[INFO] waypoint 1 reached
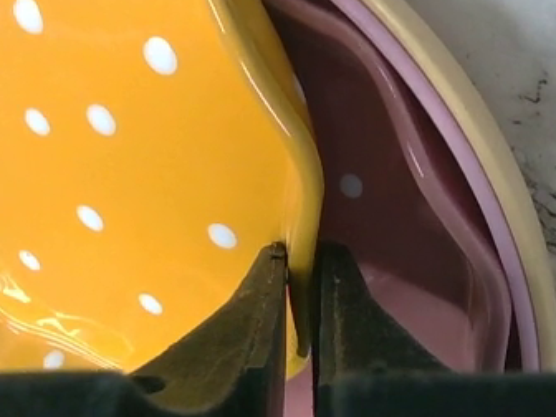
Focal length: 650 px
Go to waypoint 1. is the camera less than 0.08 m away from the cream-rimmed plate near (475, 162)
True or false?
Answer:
false
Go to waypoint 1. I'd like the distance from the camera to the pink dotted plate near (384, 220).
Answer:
approximately 0.148 m
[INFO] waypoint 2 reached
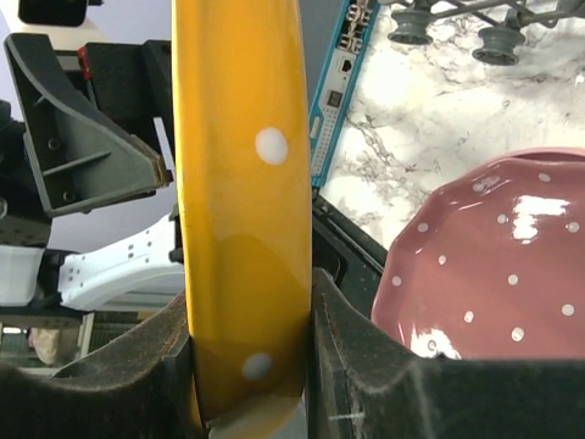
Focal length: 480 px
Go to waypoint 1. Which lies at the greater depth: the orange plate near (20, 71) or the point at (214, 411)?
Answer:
the orange plate near (20, 71)
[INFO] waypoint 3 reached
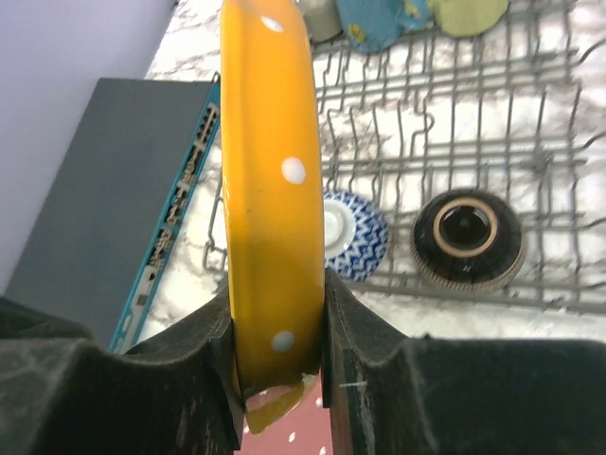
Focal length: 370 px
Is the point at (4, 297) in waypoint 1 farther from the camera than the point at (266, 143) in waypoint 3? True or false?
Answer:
true
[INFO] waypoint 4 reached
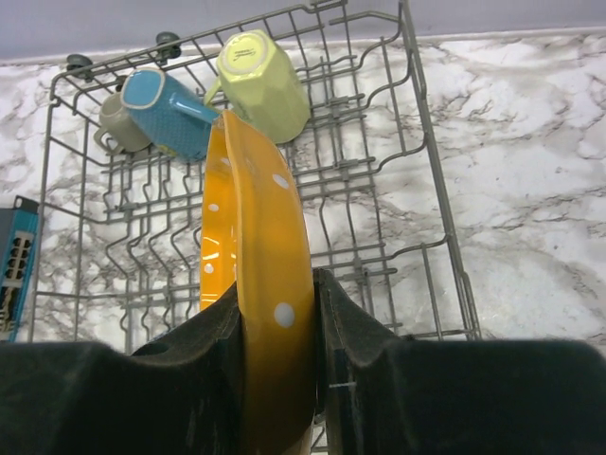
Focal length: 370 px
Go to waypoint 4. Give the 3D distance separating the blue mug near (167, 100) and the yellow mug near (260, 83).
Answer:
approximately 0.106 m
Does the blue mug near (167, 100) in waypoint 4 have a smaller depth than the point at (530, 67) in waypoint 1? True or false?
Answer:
false
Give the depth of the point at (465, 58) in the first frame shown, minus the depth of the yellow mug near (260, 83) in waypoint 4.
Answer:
-0.222 m
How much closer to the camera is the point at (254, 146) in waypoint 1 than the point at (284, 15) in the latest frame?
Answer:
0.319 m
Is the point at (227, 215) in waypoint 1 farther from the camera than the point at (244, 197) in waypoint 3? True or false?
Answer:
true
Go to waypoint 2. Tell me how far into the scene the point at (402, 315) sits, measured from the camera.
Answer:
approximately 0.342 m
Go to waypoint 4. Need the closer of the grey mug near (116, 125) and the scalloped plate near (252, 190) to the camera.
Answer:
the scalloped plate
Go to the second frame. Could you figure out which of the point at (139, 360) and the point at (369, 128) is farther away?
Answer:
the point at (369, 128)
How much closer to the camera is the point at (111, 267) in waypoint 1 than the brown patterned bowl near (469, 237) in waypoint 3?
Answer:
0.141 m
